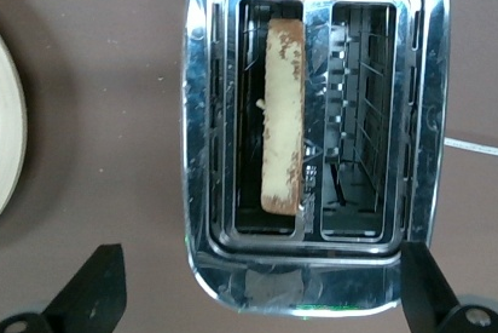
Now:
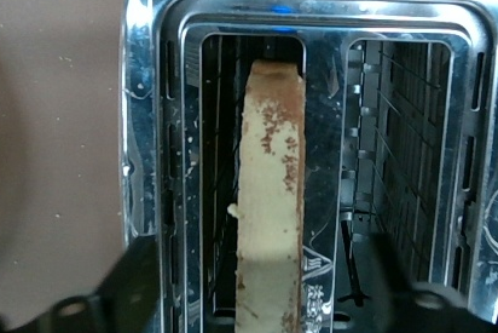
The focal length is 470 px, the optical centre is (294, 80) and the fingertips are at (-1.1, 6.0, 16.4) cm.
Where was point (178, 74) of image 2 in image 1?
[222, 24]
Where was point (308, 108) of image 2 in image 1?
[306, 45]
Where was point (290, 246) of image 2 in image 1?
[296, 111]
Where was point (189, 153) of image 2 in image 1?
[228, 76]
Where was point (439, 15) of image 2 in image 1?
out of view
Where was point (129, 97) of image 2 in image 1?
[190, 39]
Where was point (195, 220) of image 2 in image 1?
[231, 123]
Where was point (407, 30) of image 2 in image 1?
out of view
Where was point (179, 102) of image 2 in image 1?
[223, 43]
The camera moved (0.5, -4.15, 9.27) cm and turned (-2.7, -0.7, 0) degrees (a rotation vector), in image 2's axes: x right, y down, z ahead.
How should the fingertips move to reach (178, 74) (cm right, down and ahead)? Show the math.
Same point in image 1: (222, 24)
Lens distortion: small
Without the rotation = (222, 24) rotated by (2.7, 0.7, 0) degrees = (227, 2)
Shift in y = 2 - 74 = -72 px
Pixels from centre = 2 - 80 = -78 px
Depth = (focal length * move down - pixels from centre * move ahead) / shift = (470 * (-4.15) - (-78) * 9.27) / (-72) = (-1950.5 - (-723.06)) / (-72) = -1227.44 / (-72) = 17.0 cm
Right of the camera = (x - centre x) * depth / focal length = (178 - 294) * 17.0 / 470 = -4.2 cm
Down from the camera = (y - centre y) * depth / focal length = (74 - 80) * 17.0 / 470 = -0.2 cm
Offset = (right, down, depth) - fingertips = (-4.2, -0.2, 17.0) - (-1.1, 6.0, 16.4) = (-3.1, -6.2, 0.6) cm
Between the fingers? no
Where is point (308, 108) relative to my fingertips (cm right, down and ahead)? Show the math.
Same point in image 1: (306, 45)
Lens distortion: small
Without the rotation = (306, 45) rotated by (2.7, 0.7, 0) degrees = (312, 23)
Shift in y = 23 - 108 = -85 px
Pixels from centre = 23 - 80 = -57 px
Depth = (focal length * move down - pixels from centre * move ahead) / shift = (470 * (-4.15) - (-57) * 9.27) / (-85) = (-1950.5 - (-528.39)) / (-85) = -1422.11 / (-85) = 16.7 cm
Right of the camera = (x - centre x) * depth / focal length = (308 - 294) * 16.7 / 470 = 0.5 cm
Down from the camera = (y - centre y) * depth / focal length = (108 - 80) * 16.7 / 470 = 1.0 cm
Offset = (right, down, depth) - fingertips = (0.5, 1.0, 16.7) - (-1.1, 6.0, 16.4) = (1.6, -5.0, 0.3) cm
Between the fingers? no
